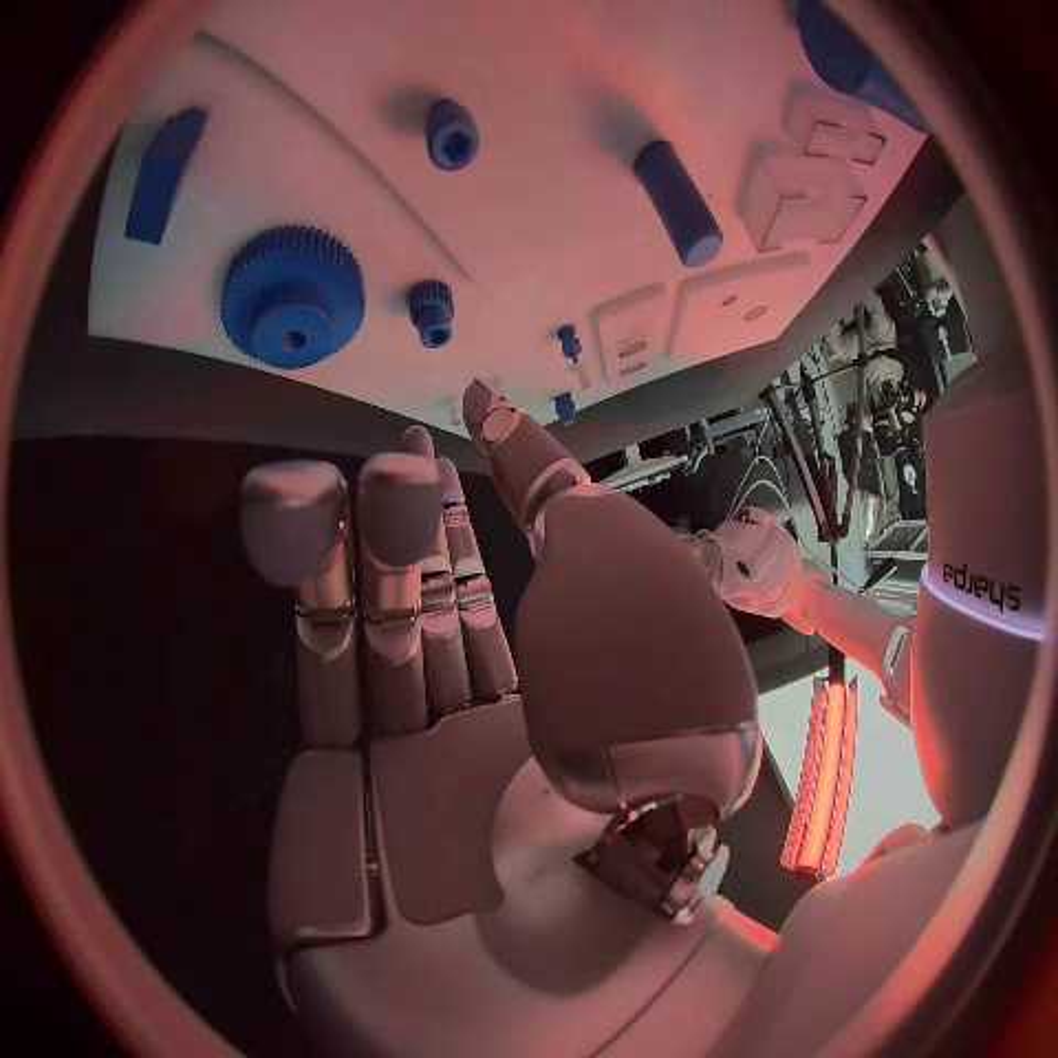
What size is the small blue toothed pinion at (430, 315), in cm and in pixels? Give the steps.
True size ≈ 2.5 cm
Endpoints: (430, 283), (430, 347)
Size in pixels = 347 − 283 = 64 px
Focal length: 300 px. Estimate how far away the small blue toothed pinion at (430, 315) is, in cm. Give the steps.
Depth = focal length × true size / size in pixels = 300 × 2.5 / 64 = 11.7 cm
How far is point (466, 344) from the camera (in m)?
0.172
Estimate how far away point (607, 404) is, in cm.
35.5
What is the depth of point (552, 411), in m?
0.320
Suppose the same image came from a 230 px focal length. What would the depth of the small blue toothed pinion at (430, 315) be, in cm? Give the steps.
Depth = focal length × true size / size in pixels = 230 × 2.5 / 64 = 9.0 cm
